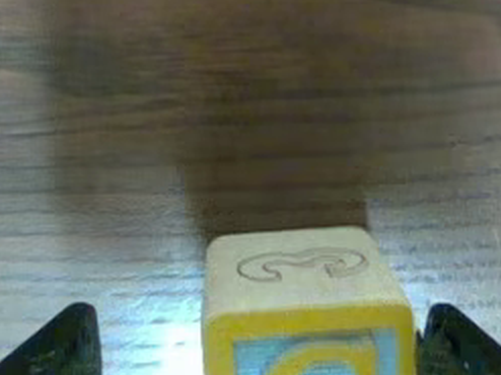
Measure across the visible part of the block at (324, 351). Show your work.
Real size ≈ 2.8 cm
Edge pixels: (206, 359), (414, 345)
Size in pixels = √((414 - 206)² + (359 - 345)²) = 208 px
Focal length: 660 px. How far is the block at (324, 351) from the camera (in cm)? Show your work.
Distance = focal length × real size / size in pixels = 660 × 2.8 / 208 = 8.9 cm
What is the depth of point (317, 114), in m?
0.116
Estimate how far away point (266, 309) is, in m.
0.089
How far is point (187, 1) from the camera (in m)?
0.112
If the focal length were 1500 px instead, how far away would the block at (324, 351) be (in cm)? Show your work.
Distance = focal length × real size / size in pixels = 1500 × 2.8 / 208 = 20.2 cm
